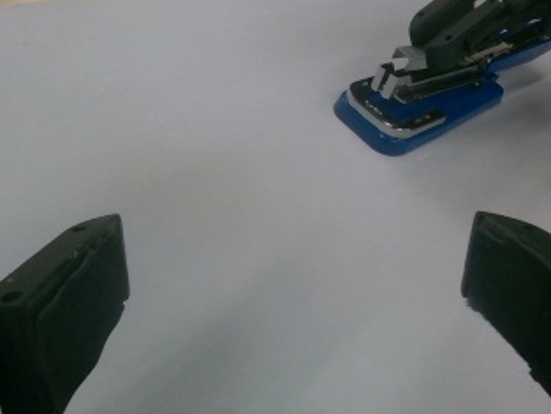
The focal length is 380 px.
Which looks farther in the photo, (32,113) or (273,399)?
(32,113)

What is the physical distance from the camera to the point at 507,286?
0.261 ft

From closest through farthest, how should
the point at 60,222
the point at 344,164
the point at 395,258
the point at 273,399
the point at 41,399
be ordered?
the point at 41,399 → the point at 273,399 → the point at 60,222 → the point at 395,258 → the point at 344,164

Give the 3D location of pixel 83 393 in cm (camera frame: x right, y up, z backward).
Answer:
(-6.4, -6.3, -12.4)

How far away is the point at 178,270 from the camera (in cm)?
15.9

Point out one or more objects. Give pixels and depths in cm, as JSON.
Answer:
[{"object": "stapler", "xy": [419, 104], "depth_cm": 24.0}]

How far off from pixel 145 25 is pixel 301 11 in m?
0.140

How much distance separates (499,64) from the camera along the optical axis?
275 mm

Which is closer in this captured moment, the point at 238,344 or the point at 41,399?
the point at 41,399

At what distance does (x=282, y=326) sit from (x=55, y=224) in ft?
0.352

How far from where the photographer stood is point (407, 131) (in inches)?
8.94

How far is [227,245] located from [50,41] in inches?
7.79

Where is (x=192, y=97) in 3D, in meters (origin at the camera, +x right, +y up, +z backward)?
(-0.052, 0.068, -0.235)

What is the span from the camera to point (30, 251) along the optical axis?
0.151m

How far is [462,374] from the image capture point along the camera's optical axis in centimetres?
15.4

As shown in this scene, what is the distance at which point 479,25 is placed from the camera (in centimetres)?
22.0

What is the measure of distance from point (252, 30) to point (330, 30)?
69mm

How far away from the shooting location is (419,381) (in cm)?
14.9
